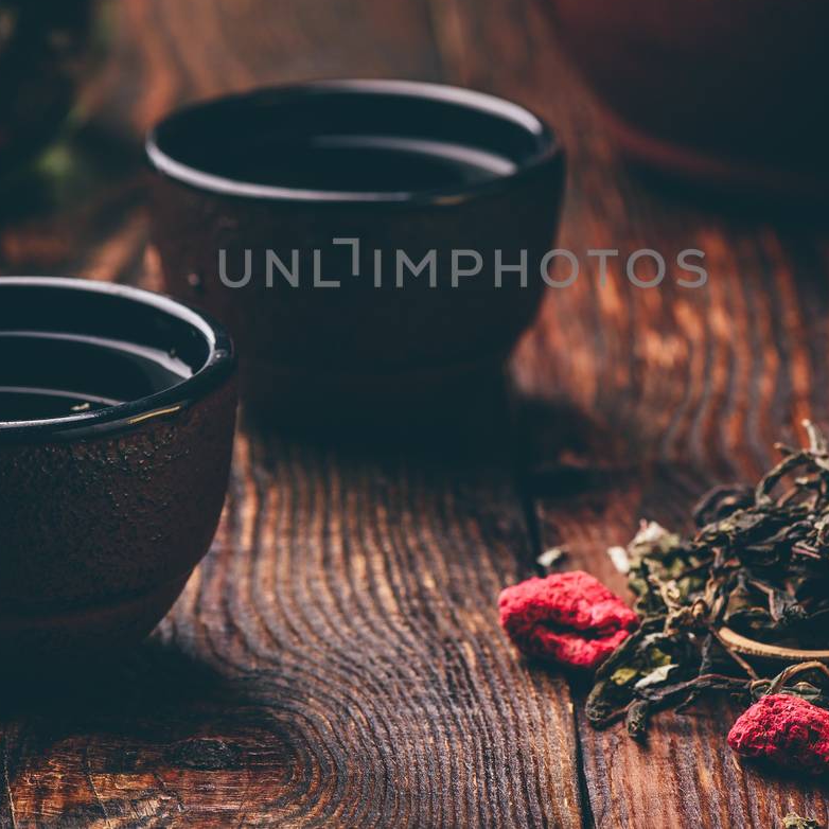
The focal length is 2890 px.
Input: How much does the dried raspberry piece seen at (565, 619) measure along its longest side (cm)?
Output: Approx. 1.9 centimetres.
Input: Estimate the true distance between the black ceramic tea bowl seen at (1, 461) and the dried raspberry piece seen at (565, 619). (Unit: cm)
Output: Approx. 9.0 centimetres.
